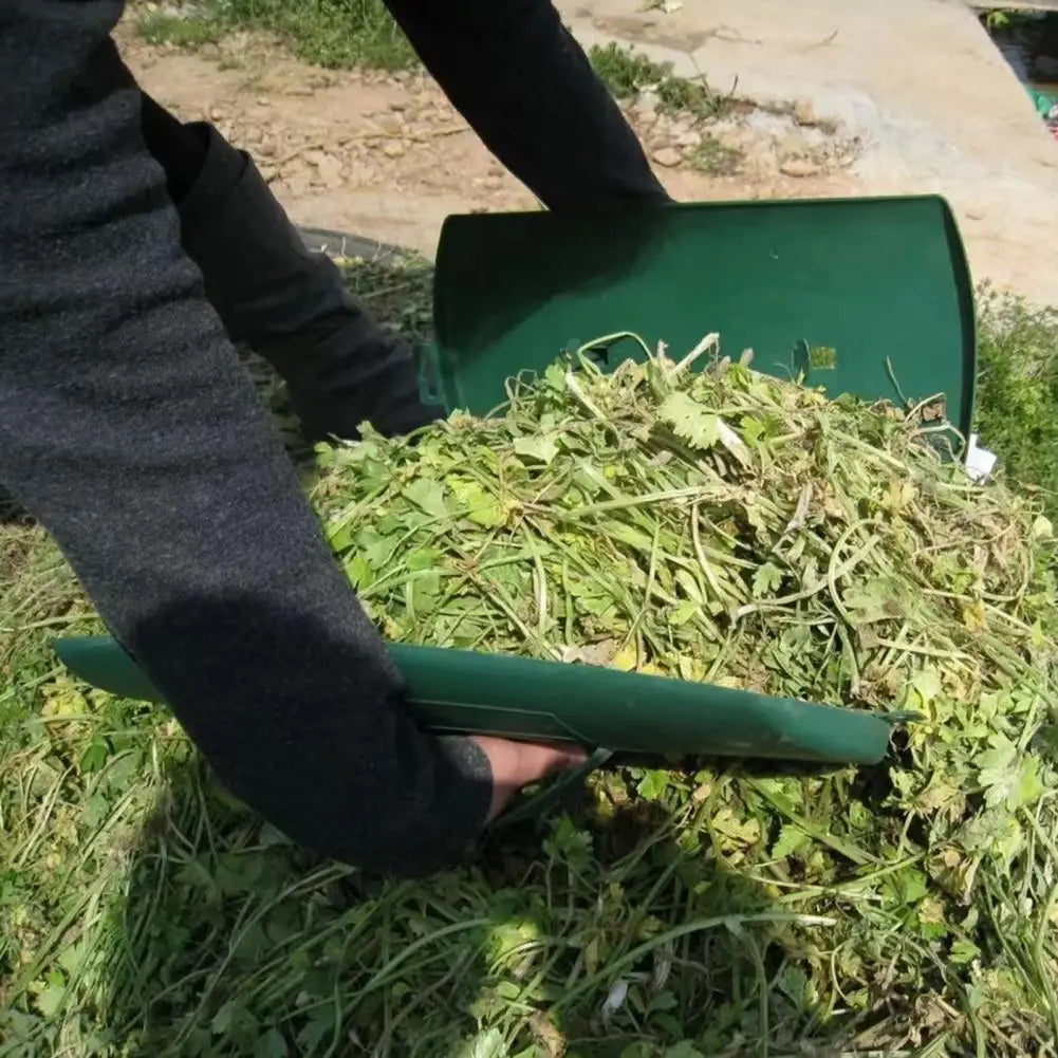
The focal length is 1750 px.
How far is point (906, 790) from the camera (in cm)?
113.8
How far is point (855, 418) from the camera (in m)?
1.333
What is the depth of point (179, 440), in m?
0.921
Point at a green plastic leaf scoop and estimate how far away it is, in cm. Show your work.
Position in the image: (577, 706)
Opposite edges: (56, 649), (888, 738)
Span in the image = sqrt((888 - 56)**2 + (738 - 649)**2) = 837 px
Actual span ~ 48.0 cm
Distance = focal length * actual span / span in the image = 1750 * 48.0 / 837 = 100.4 cm
